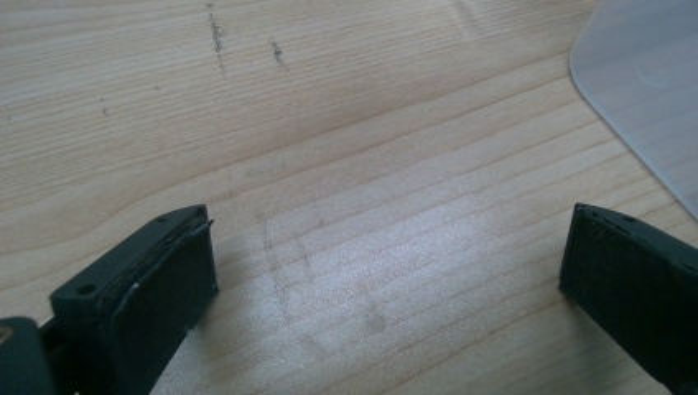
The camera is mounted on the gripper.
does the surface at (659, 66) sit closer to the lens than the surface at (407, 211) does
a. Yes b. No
b
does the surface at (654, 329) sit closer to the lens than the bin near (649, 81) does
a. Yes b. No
a
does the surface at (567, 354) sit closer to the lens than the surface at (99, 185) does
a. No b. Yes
b
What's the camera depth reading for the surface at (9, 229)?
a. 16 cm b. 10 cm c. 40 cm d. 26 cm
b
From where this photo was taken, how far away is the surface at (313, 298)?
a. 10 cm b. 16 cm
a
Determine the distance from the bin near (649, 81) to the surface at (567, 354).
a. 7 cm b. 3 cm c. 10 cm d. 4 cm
c
